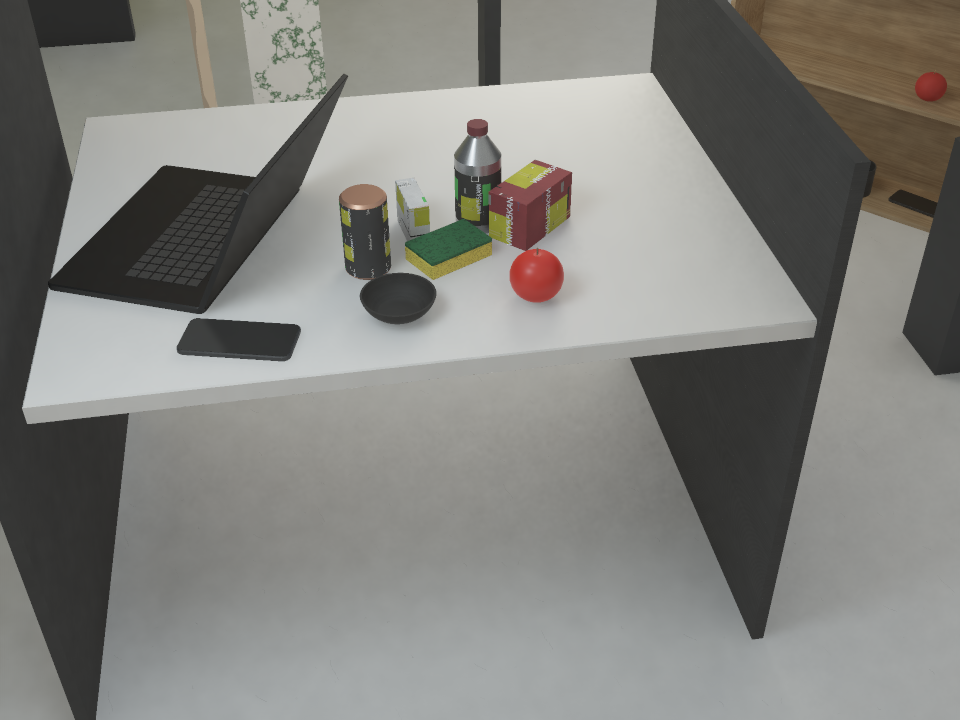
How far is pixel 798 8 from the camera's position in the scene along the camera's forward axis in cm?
308.7

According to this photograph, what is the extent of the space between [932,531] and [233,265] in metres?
1.380

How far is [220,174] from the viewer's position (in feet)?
6.119

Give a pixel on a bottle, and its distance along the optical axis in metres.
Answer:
(476, 174), 1.678 metres

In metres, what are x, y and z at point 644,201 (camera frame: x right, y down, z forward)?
(0.257, -0.247, 1.812)

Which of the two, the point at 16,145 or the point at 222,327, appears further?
the point at 16,145

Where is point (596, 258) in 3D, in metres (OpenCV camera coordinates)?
(0.169, -0.148, 1.687)

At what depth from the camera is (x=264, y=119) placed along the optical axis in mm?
2042

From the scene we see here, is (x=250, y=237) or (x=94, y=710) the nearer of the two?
(x=250, y=237)

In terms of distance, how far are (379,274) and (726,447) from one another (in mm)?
717

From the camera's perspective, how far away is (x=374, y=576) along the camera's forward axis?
82.07 inches

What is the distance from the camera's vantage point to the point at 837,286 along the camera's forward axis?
1520mm

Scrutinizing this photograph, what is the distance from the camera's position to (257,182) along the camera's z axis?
4.782 feet

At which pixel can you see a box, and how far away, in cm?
(411, 209), 166.5 cm

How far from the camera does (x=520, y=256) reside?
1.578 metres

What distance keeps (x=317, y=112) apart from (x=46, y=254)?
22.12 inches

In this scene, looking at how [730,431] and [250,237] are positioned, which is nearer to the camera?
[250,237]

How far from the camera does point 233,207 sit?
1782 millimetres

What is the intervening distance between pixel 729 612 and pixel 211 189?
1125mm
